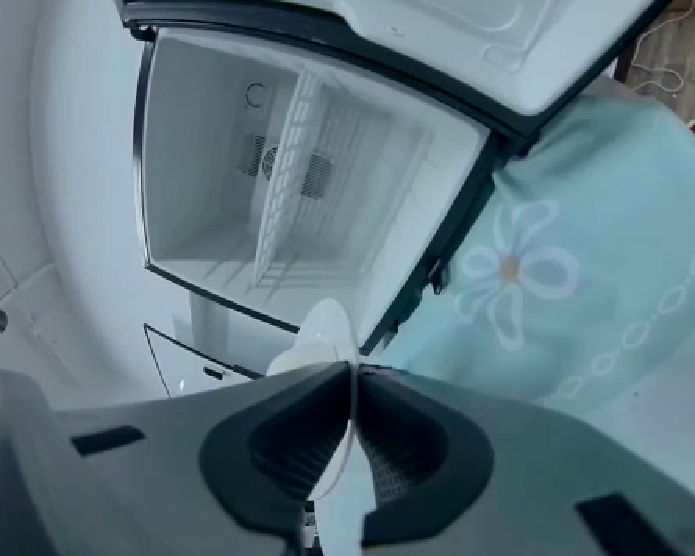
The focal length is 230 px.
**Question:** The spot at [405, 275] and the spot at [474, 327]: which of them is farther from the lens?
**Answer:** The spot at [405, 275]

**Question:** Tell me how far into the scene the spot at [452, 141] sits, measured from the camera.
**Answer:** Approx. 250 mm

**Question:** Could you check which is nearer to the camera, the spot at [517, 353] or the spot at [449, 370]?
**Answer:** The spot at [517, 353]

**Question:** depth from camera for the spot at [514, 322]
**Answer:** Approx. 170 mm

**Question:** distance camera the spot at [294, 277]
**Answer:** Approx. 467 mm

